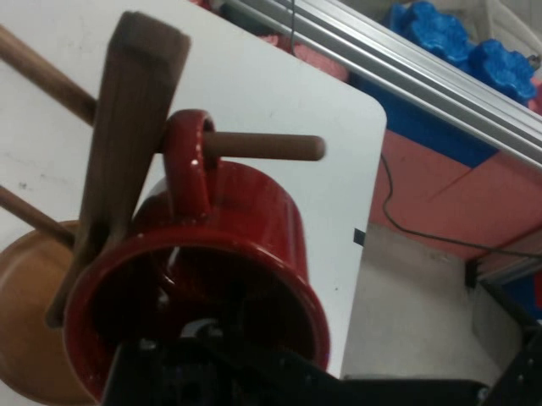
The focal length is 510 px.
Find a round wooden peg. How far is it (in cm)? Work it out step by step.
Position in the image: (271, 146)
Opposite edges: (203, 144), (325, 149)
Apparent size = √((325 - 203)² + (149 - 144)²) = 122 px
Physical size ≈ 4.6 cm
Distance from the camera = focal length × physical size / apparent size = 510 × 4.6 / 122 = 19.2 cm
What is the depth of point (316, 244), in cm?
53.3
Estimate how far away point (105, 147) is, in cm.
19.5
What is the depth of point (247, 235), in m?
0.19
